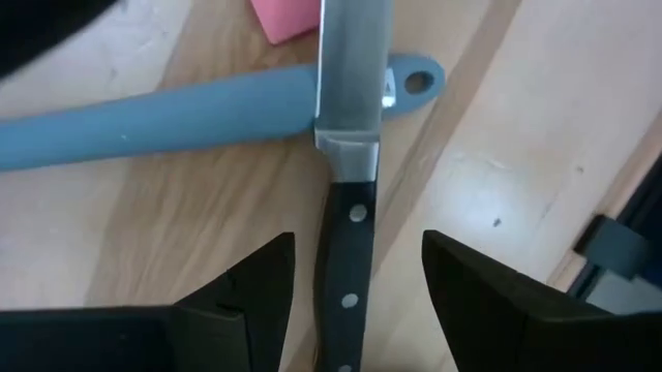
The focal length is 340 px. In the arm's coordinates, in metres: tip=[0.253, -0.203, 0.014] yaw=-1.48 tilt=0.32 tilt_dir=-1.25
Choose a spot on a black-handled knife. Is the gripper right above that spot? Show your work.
Black-handled knife: pixel (348, 257)
Where the gripper would land: (357, 240)
Offset right in the image ≈ -0.004 m
Offset up in the image ≈ -0.007 m
Image right, in the arm's axes = (cos(yaw), sin(yaw)) = (cos(-1.48), sin(-1.48)) = (0.091, -0.996)
Image up, in the arm's axes = (-sin(yaw), cos(yaw)) = (0.996, 0.091)
Move = offset right × image right + offset up × image up = -0.004 × (0.091, -0.996) + (-0.007) × (0.996, 0.091) = (-0.007, 0.003) m
New position = tip + move = (0.253, -0.203) + (-0.007, 0.003) = (0.246, -0.200) m
Distance to move = √((-0.007)² + 0.003²) = 0.008 m
Lined up (within 0.02 m)? 0.008 < 0.02, so yes
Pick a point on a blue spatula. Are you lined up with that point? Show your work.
Blue spatula: pixel (155, 118)
Where the gripper would land: (357, 240)
Offset right in the image ≈ -0.058 m
Offset up in the image ≈ 0.042 m
Image right, in the arm's axes = (cos(yaw), sin(yaw)) = (cos(-1.48), sin(-1.48)) = (0.091, -0.996)
Image up, in the arm's axes = (-sin(yaw), cos(yaw)) = (0.996, 0.091)
Move = offset right × image right + offset up × image up = -0.058 × (0.091, -0.996) + 0.042 × (0.996, 0.091) = (0.037, 0.062) m
New position = tip + move = (0.253, -0.203) + (0.037, 0.062) = (0.290, -0.141) m
Distance to move = √(0.037² + 0.062²) = 0.072 m
Lined up (within 0.02 m)? 0.072 ≥ 0.02, so no
